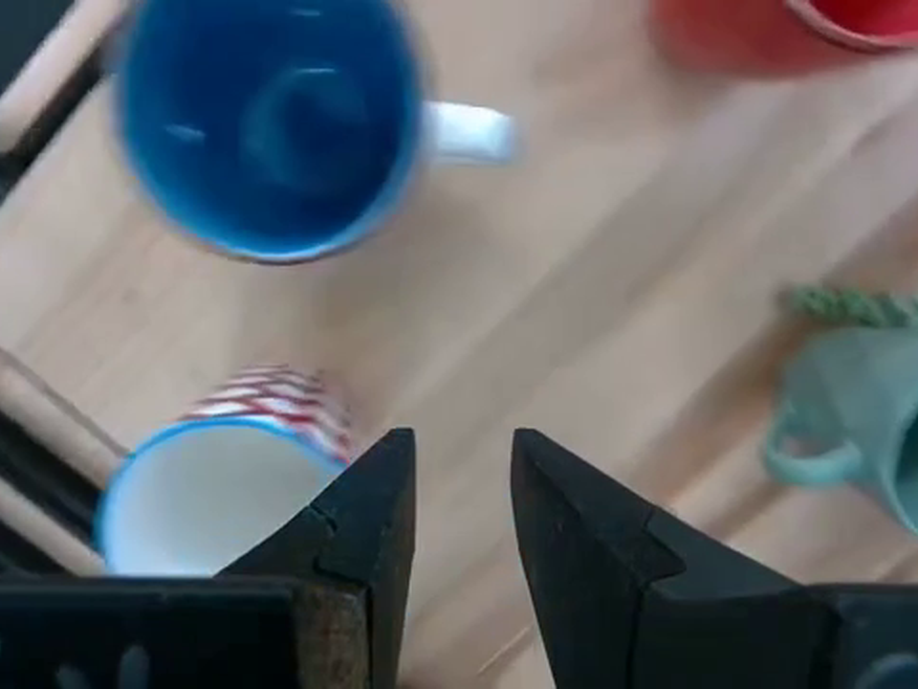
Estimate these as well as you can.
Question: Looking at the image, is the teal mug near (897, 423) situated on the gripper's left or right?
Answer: Looks like right.

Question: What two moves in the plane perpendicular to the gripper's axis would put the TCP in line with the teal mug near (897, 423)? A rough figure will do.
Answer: Shift 0.18 m right and 0.06 m down.

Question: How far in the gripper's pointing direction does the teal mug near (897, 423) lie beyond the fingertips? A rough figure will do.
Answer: That'd be 0.13 m.

